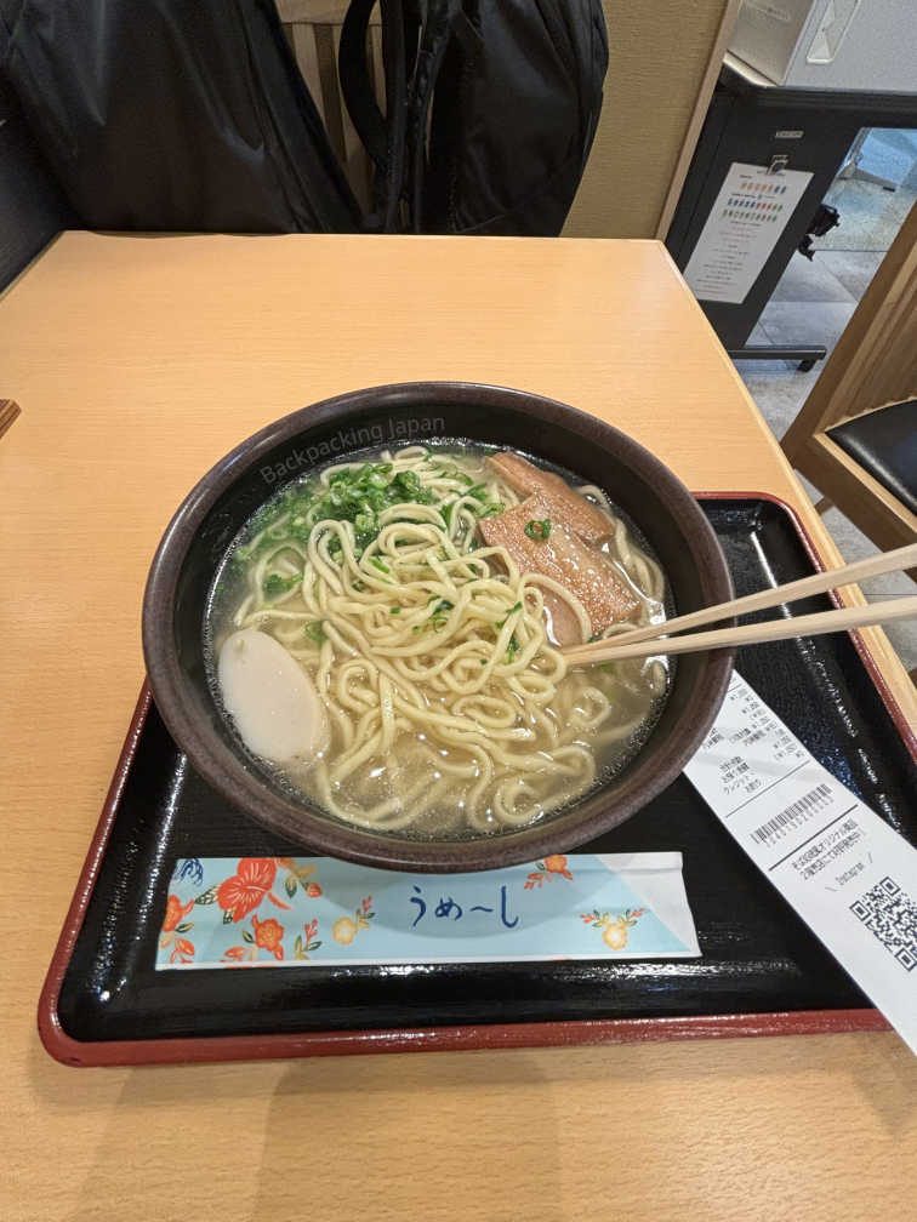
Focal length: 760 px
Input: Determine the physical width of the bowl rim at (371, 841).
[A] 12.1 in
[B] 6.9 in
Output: [B] 6.9 in
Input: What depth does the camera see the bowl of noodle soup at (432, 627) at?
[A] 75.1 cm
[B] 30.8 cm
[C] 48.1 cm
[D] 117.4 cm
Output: [B] 30.8 cm
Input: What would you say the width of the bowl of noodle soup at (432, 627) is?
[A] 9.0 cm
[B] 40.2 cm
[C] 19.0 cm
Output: [C] 19.0 cm
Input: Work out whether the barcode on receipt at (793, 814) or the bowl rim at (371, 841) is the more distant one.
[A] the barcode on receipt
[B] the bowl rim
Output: [A] the barcode on receipt
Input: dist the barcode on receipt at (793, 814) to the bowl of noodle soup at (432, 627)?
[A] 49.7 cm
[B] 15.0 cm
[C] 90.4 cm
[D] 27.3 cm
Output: [B] 15.0 cm
